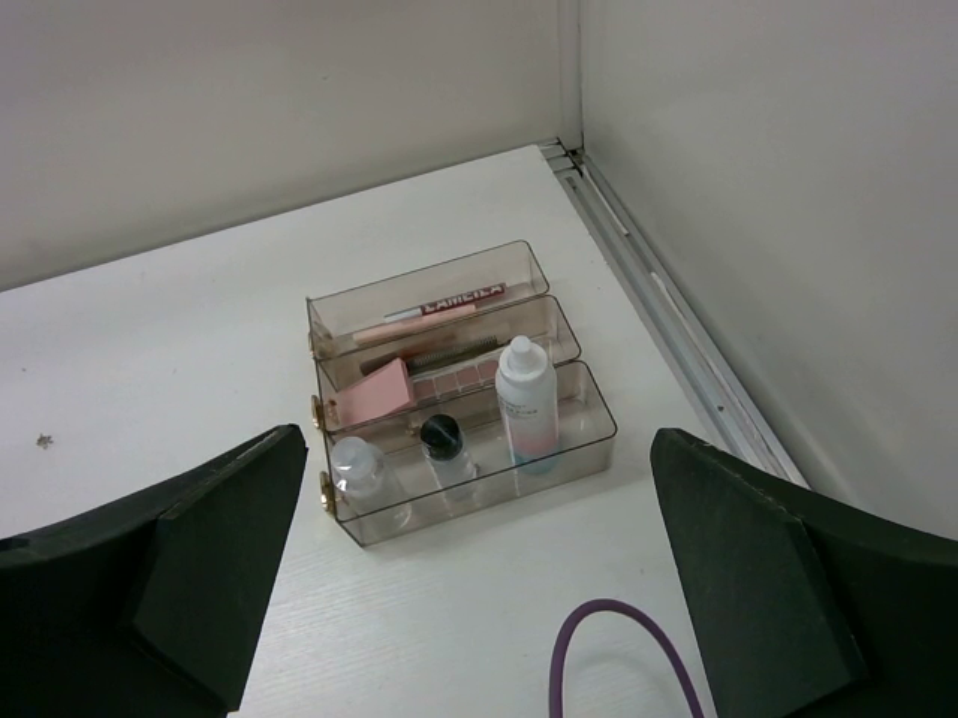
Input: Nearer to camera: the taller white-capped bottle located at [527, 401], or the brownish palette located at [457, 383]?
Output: taller white-capped bottle
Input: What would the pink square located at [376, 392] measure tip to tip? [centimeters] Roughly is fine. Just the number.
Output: 7
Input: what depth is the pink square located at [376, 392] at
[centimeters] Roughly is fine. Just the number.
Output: 53
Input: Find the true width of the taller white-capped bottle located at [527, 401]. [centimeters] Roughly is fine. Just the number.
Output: 4
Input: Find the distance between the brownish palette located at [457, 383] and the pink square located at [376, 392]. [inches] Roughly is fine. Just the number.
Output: 3
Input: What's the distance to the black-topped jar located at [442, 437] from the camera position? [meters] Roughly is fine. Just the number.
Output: 0.43
